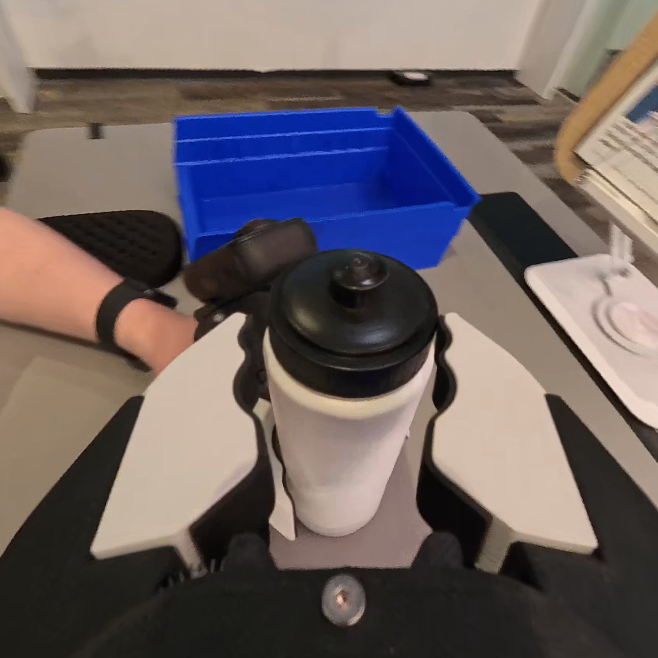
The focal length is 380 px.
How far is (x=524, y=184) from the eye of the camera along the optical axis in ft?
1.972

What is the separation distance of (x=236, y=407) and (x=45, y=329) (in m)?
0.342

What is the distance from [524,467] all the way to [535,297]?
0.438 metres

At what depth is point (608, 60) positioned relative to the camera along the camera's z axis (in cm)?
307.4

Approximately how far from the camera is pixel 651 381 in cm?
37.3

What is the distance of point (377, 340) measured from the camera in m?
0.121

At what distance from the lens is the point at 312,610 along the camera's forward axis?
0.160 feet

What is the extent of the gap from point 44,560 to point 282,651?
0.041 m

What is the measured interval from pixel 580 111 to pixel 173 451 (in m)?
0.476

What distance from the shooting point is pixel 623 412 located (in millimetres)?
357

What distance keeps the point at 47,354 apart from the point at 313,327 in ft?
1.147

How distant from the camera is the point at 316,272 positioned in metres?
0.139

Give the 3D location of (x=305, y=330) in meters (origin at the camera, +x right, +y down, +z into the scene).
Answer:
(-0.007, 0.001, 0.123)

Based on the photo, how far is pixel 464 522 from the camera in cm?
6.6

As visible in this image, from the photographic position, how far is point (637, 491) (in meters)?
0.065

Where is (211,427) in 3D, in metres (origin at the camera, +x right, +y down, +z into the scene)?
(-0.025, 0.022, 0.083)

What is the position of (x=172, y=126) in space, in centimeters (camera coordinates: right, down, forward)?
(-25.0, -32.5, 63.4)

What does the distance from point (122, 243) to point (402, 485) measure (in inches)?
15.24
